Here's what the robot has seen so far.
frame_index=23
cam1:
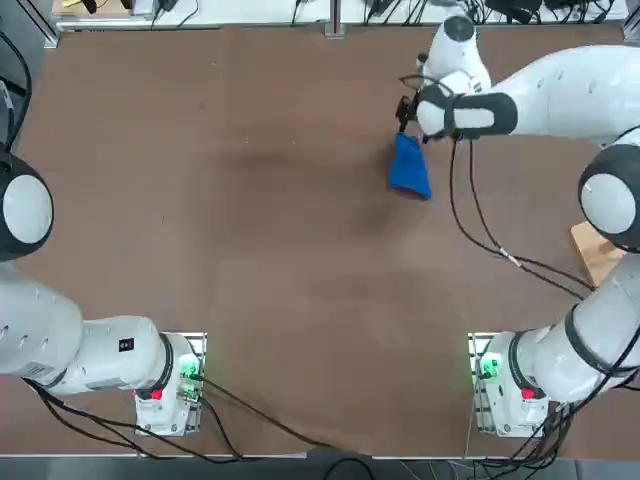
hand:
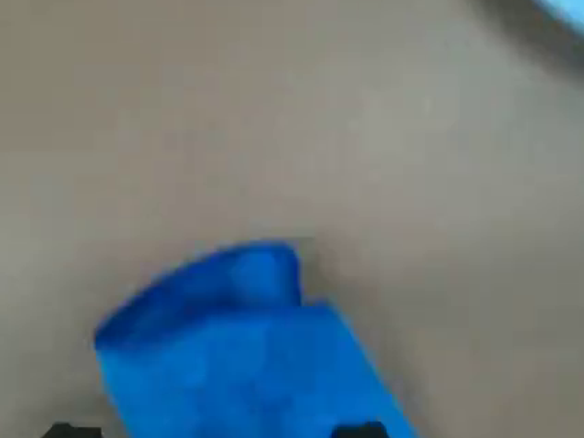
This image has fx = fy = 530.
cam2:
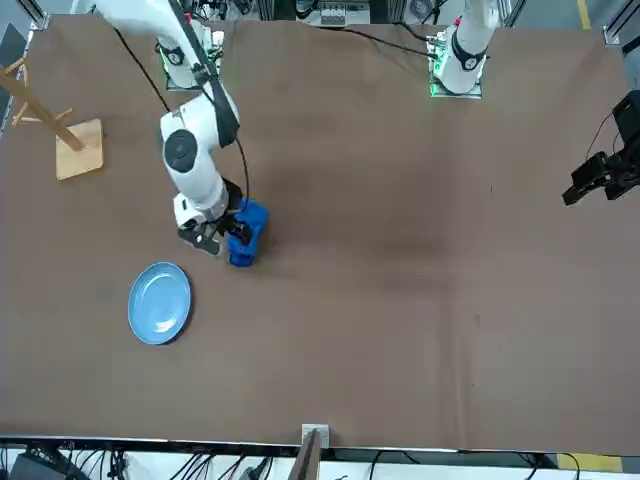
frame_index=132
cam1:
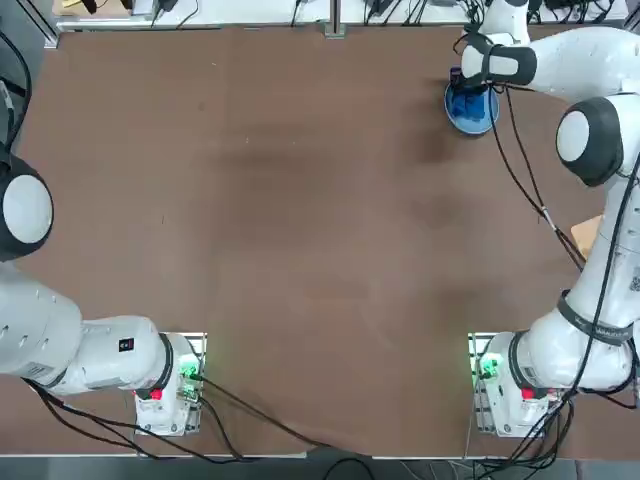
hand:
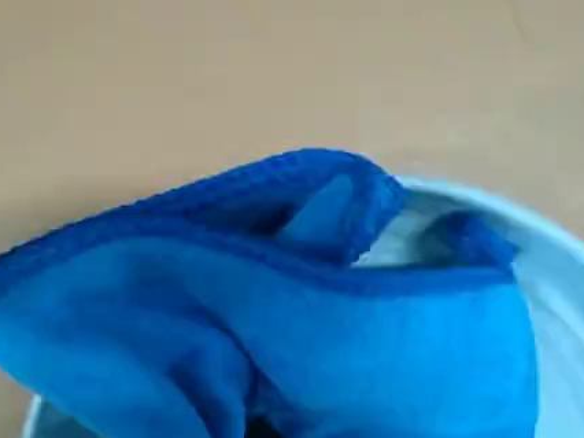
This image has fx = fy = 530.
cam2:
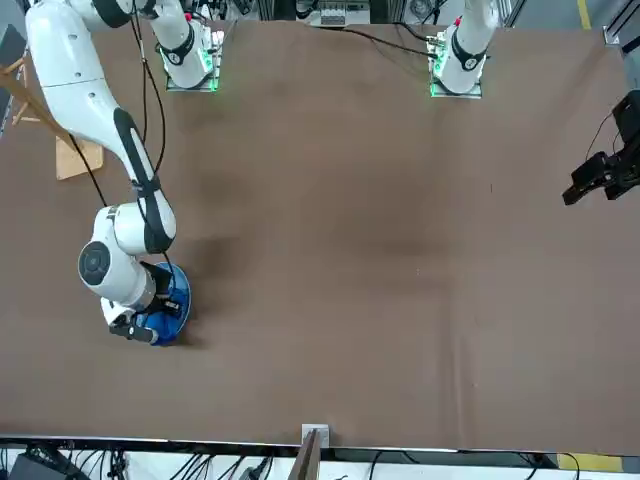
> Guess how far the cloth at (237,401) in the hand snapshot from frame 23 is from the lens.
The distance from the camera to the cloth at (237,401) in the hand snapshot from frame 23 comes out to 209 millimeters.
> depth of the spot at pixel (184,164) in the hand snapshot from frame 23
Seen from the camera, the spot at pixel (184,164) in the hand snapshot from frame 23 lies at a depth of 243 millimeters.
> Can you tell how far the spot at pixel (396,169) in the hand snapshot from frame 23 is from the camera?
From the lens, the spot at pixel (396,169) in the hand snapshot from frame 23 is about 245 millimeters away.
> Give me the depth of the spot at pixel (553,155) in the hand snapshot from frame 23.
The distance from the camera to the spot at pixel (553,155) in the hand snapshot from frame 23 comes out to 247 millimeters.
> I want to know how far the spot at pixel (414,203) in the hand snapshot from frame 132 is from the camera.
The camera depth at the spot at pixel (414,203) in the hand snapshot from frame 132 is 155 millimeters.
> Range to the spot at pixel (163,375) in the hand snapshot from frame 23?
The estimated depth of the spot at pixel (163,375) in the hand snapshot from frame 23 from the camera is 203 millimeters.
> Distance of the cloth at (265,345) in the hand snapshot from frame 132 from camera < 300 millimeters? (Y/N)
Y
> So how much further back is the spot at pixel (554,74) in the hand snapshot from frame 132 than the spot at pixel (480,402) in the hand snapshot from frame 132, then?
From the camera, the spot at pixel (554,74) in the hand snapshot from frame 132 is more distant than the spot at pixel (480,402) in the hand snapshot from frame 132 by 28 millimeters.
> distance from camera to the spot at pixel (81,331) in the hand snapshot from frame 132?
The spot at pixel (81,331) in the hand snapshot from frame 132 appears at a camera distance of 126 millimeters.
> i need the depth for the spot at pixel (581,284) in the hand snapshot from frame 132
The range from the camera to the spot at pixel (581,284) in the hand snapshot from frame 132 is 151 millimeters.
